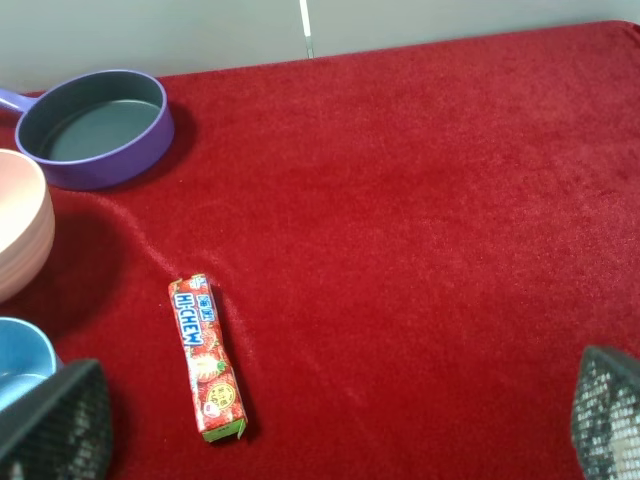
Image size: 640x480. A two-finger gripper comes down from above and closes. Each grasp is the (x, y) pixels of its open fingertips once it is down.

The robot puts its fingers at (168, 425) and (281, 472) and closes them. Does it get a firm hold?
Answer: No

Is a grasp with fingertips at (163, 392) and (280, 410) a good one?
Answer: Yes

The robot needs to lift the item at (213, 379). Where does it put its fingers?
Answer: [[174, 367], [241, 344]]

